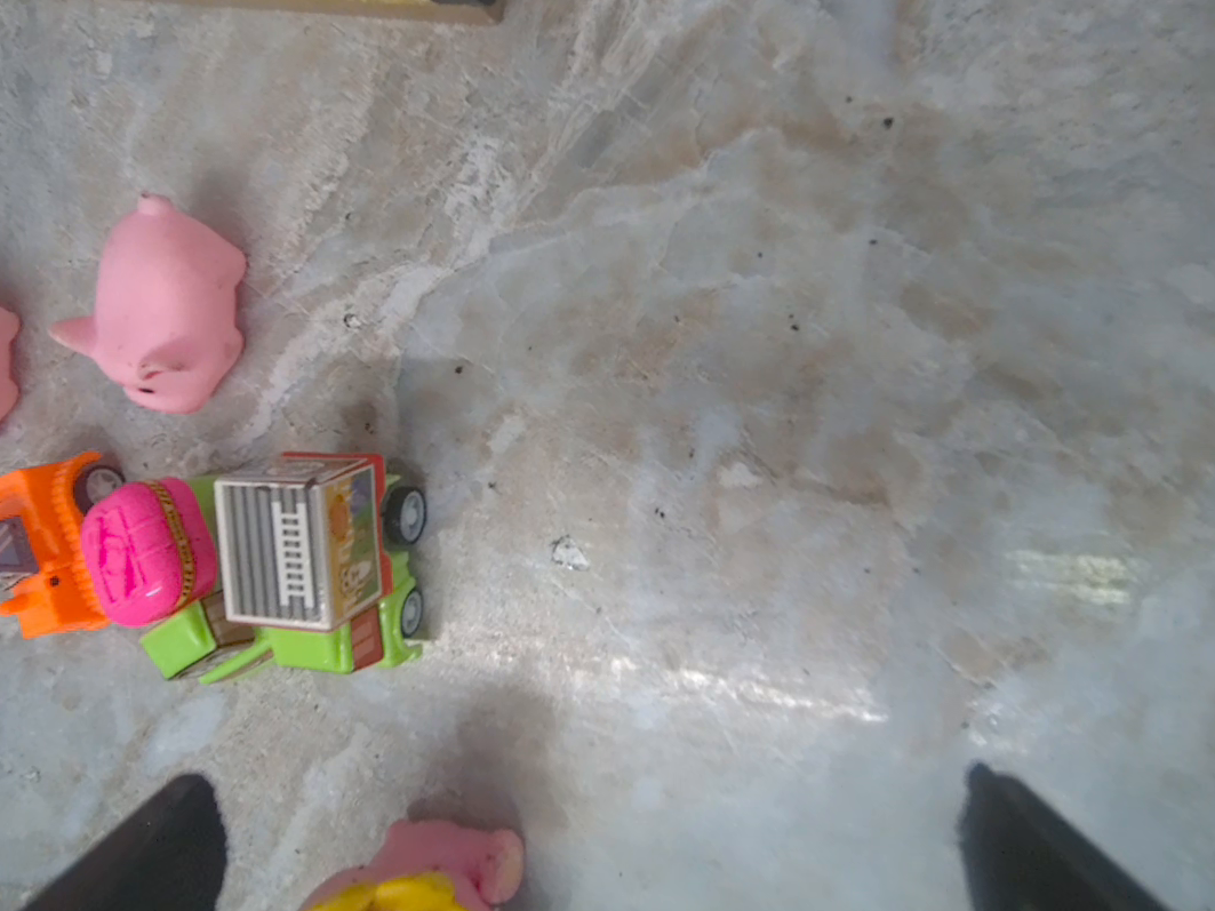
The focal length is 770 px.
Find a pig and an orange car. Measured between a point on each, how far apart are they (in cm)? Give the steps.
Pig: at (160, 334), depth ≈ 17.7 cm
Orange car: at (15, 548), depth ≈ 19.2 cm
Offset in the image plane ≈ 6.6 cm
Depth offset = 19.2 - 17.7 = 1.5 cm
Total distance = sqrt(offset in the image plane^2 + depth offset^2) = sqrt(6.6^2 + 1.5^2) = 6.8 cm
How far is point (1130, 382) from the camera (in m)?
0.141
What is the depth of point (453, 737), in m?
0.191
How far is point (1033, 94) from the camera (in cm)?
14.2
